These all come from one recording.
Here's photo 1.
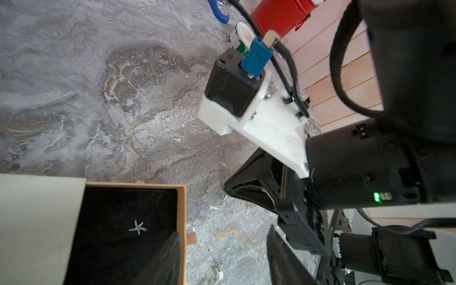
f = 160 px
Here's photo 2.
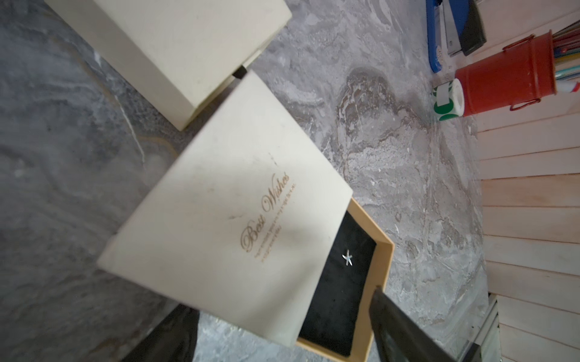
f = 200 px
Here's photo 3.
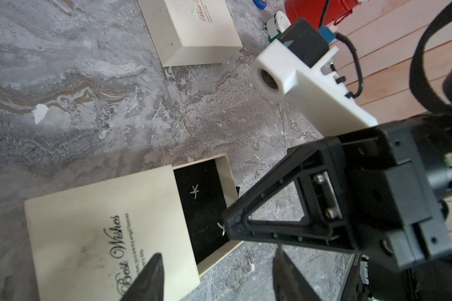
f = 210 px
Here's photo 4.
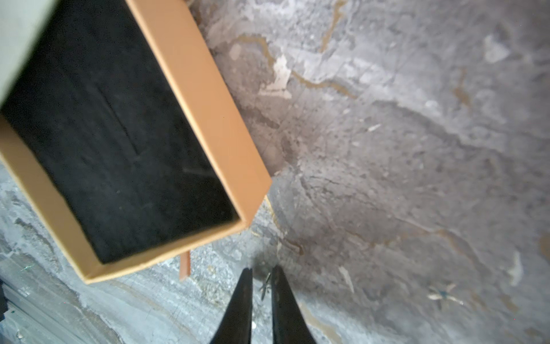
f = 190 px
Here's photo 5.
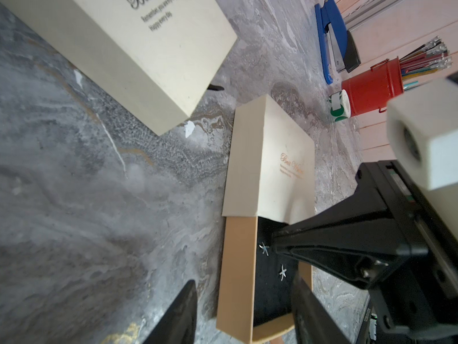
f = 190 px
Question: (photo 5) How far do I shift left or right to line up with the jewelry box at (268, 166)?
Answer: 1.8 cm right

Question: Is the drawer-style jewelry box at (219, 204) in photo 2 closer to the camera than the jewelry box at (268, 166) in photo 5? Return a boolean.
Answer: true

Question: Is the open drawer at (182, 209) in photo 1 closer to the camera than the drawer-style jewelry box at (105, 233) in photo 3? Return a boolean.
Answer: false

